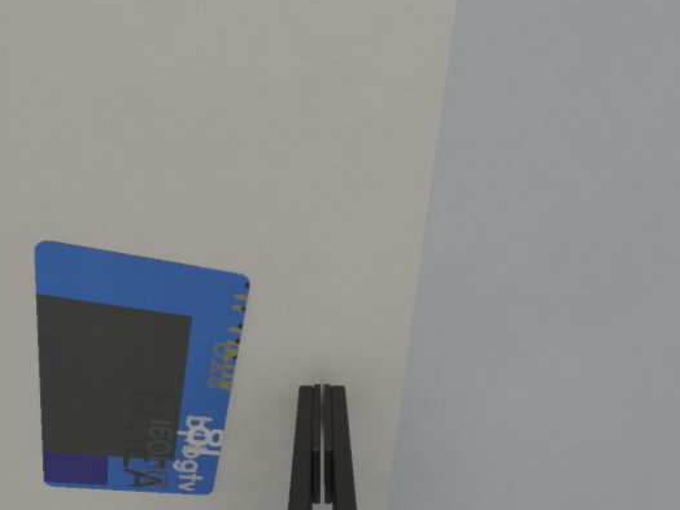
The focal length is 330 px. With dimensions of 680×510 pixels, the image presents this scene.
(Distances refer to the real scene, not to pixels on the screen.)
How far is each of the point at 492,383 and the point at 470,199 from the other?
0.067 meters

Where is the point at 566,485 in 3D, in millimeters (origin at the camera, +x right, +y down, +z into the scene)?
(95, 98, 145)

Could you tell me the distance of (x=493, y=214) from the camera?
0.324 feet

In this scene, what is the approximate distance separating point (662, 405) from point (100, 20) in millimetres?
217

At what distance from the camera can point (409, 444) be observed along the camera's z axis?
123mm

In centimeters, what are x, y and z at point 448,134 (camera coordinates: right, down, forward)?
(2.8, -3.1, 8.9)

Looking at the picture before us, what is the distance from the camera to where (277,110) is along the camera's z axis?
80mm

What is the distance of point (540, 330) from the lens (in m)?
0.115

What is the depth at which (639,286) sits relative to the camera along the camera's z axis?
11.6 cm

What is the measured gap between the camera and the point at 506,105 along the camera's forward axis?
0.293 feet

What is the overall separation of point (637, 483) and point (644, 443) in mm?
25

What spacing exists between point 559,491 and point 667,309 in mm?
87

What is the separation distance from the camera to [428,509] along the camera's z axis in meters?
0.136

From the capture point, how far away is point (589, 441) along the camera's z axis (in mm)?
138
